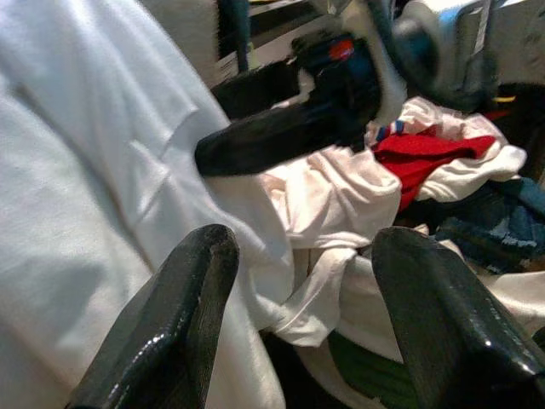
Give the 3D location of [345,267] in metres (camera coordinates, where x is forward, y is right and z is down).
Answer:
(0.397, 0.080, 0.072)

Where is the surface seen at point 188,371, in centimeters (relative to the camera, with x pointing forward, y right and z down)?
(6.3, -1.6, 3.0)

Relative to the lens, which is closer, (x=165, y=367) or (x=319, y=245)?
(x=165, y=367)

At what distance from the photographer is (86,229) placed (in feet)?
0.45

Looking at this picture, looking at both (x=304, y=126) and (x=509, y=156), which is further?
(x=509, y=156)

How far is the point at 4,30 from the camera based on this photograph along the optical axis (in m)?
0.12

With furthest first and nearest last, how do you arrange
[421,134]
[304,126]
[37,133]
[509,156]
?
[421,134]
[509,156]
[304,126]
[37,133]

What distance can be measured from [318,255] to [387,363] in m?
0.18

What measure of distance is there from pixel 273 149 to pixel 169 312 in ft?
0.40

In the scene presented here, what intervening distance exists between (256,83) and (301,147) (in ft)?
0.24

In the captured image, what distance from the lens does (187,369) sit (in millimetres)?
62

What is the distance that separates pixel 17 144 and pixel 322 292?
1.135 feet

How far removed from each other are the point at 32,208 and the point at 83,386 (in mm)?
88

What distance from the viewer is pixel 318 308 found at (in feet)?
1.36

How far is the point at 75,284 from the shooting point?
12.6 cm

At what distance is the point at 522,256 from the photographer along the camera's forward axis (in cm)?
37.9

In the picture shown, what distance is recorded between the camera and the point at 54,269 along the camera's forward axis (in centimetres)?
12.1

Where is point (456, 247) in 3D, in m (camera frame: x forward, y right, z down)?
(0.389, 0.205, 0.047)

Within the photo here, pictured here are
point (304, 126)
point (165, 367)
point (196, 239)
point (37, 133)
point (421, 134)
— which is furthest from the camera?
point (421, 134)

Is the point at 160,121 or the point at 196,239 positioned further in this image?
the point at 160,121

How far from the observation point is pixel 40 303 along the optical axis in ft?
0.39

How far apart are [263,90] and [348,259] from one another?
23.3 centimetres

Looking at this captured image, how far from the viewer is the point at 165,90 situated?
0.17 metres
